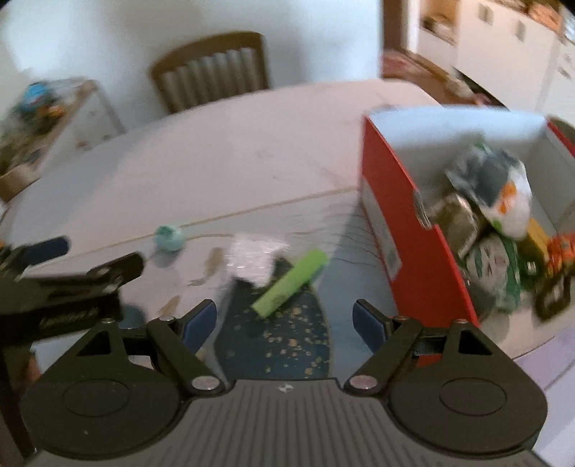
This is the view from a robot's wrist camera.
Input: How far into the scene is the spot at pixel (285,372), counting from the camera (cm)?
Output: Around 19 centimetres.
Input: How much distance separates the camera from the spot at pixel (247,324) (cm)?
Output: Around 22 centimetres.
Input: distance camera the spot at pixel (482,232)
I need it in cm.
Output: Around 19 centimetres.
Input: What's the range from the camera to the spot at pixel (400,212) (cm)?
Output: Around 17 centimetres.
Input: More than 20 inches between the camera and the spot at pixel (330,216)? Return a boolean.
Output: False
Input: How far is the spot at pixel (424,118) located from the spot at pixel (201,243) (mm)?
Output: Around 243 millimetres.
